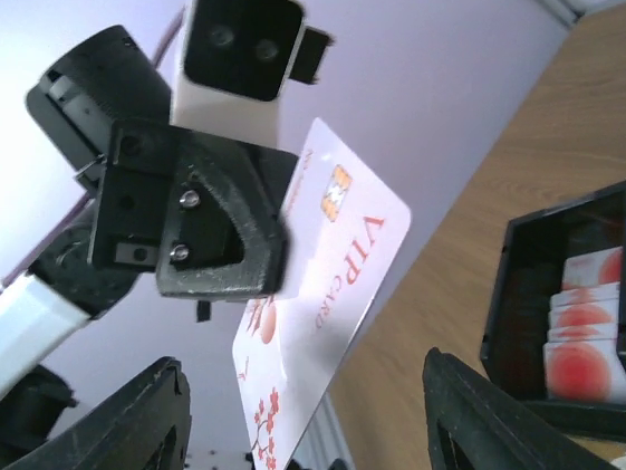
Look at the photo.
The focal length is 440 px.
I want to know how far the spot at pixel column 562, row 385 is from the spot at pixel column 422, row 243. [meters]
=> 0.408 m
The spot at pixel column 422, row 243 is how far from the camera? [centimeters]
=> 75.0 cm
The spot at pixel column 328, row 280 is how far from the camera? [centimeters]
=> 9.8 cm
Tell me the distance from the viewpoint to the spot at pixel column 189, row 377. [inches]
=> 29.3 in
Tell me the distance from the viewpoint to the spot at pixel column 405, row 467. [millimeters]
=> 483 mm
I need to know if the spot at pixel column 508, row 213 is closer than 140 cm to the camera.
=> yes
